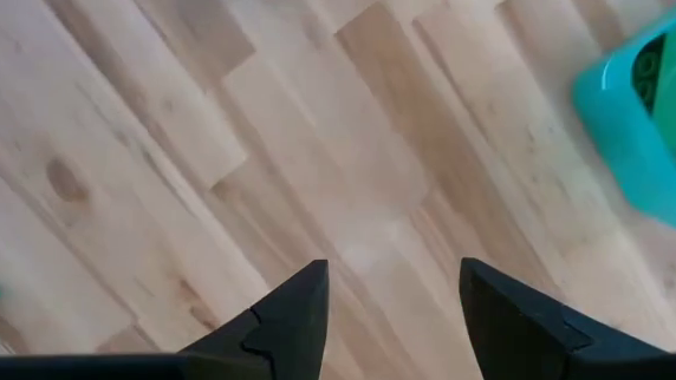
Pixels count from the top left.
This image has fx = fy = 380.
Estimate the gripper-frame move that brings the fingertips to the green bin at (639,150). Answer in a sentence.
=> The fingertips will meet the green bin at (639,150) after a gripper-frame move of 14.1cm right, 1.3cm up and 11.1cm forward.
